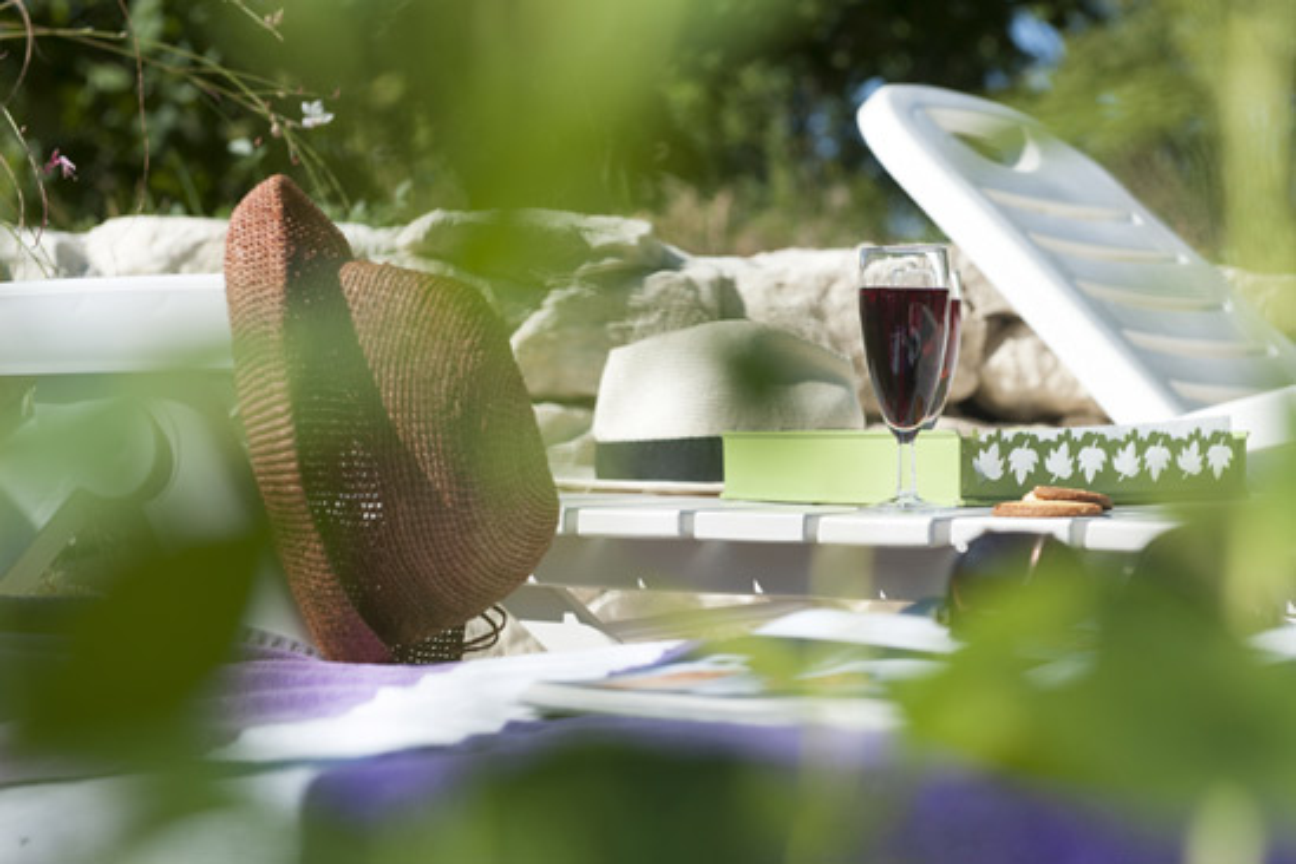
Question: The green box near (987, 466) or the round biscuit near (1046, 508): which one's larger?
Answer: The green box is the bigger object.

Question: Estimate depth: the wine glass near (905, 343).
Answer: Around 5 ft.

